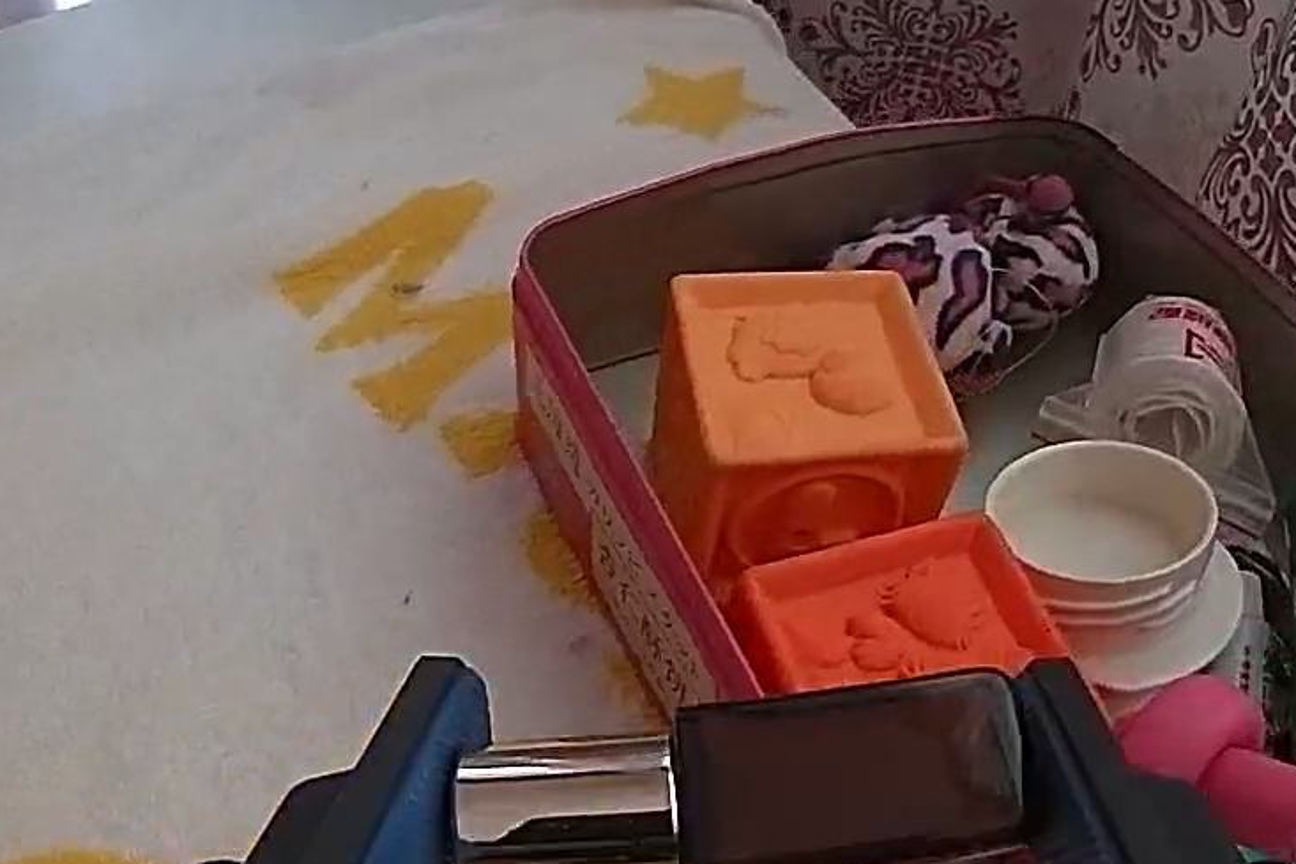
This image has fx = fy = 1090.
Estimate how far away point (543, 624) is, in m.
0.239
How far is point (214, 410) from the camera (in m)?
0.268
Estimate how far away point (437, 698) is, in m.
0.101
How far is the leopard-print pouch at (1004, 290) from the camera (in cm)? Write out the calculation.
Real size ≈ 4.6 cm
Endpoints: (935, 210), (1044, 336)
Size in the image = sqrt((1044 - 935)^2 + (336 - 210)^2) = 167 px
Depth = focal length * real size / size in the image = 1090 * 4.6 / 167 = 30.0 cm
